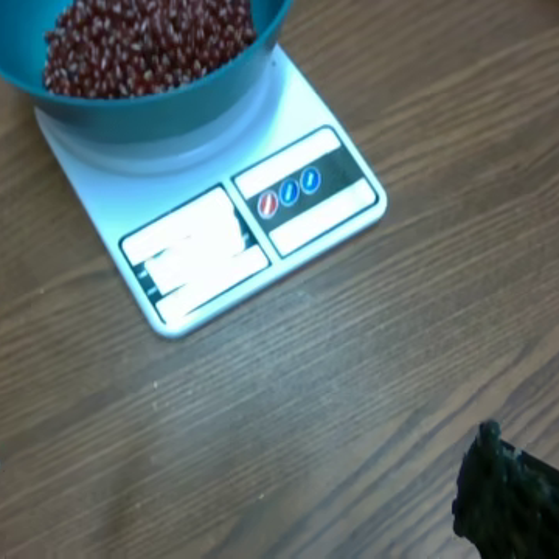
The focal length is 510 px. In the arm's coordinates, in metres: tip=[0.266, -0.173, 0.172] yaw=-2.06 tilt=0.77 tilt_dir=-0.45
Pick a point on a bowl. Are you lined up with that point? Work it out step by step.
Bowl: at (5, 25)
Spot straight below the gripper: (239, 451)
Offset right in the image ≈ -0.123 m
Offset up in the image ≈ 0.210 m
Image right, in the arm's axes = (cos(yaw), sin(yaw)) = (cos(-2.06), sin(-2.06)) = (-0.470, -0.883)
Image up, in the arm's axes = (-sin(yaw), cos(yaw)) = (0.883, -0.470)
Move = offset right * image right + offset up * image up = -0.123 * (-0.470, -0.883) + 0.210 * (0.883, -0.470) = (0.243, 0.010) m
New position = tip + move = (0.266, -0.173) + (0.243, 0.010) = (0.509, -0.163) m
Length of the move = sqrt(0.243^2 + 0.010^2) = 0.243 m
Lined up (within 0.02 m)? 0.243 >= 0.02, so no
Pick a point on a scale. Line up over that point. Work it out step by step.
Scale: at (219, 204)
Spot straight below the gripper: (239, 451)
Offset right in the image ≈ -0.011 m
Offset up in the image ≈ 0.132 m
Image right, in the arm's axes = (cos(yaw), sin(yaw)) = (cos(-2.06), sin(-2.06)) = (-0.470, -0.883)
Image up, in the arm's axes = (-sin(yaw), cos(yaw)) = (0.883, -0.470)
Move = offset right * image right + offset up * image up = -0.011 * (-0.470, -0.883) + 0.132 * (0.883, -0.470) = (0.122, -0.052) m
New position = tip + move = (0.266, -0.173) + (0.122, -0.052) = (0.388, -0.225) m
Length of the move = sqrt(0.122^2 + (-0.052)^2) = 0.133 m
Lined up before moving (within 0.02 m)? 0.133 >= 0.02, so no
